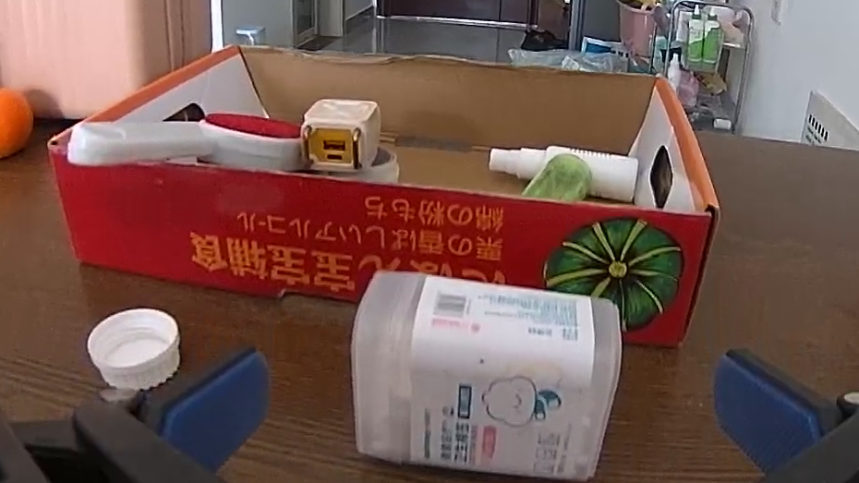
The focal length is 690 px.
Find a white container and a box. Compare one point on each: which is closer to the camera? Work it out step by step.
White container: at (468, 378), depth ≈ 20.1 cm
Box: at (196, 223), depth ≈ 30.4 cm
Comparison: 20.1 < 30.4
Closer: white container
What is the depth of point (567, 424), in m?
0.203
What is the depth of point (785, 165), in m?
0.527
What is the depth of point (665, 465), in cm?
23.7
